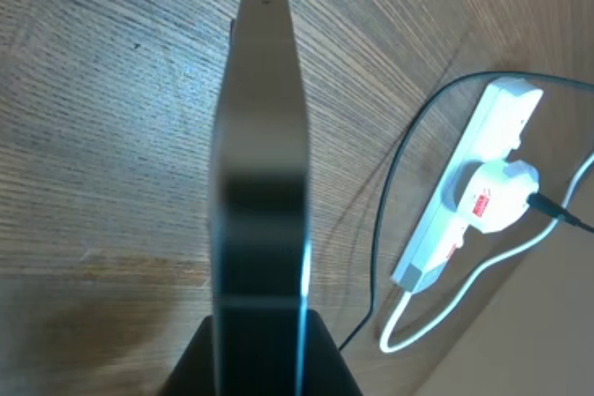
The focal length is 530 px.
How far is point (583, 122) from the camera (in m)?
0.647
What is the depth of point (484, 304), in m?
0.874
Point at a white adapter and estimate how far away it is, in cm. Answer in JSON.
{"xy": [476, 171], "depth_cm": 40.2}
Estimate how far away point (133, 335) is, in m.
0.275
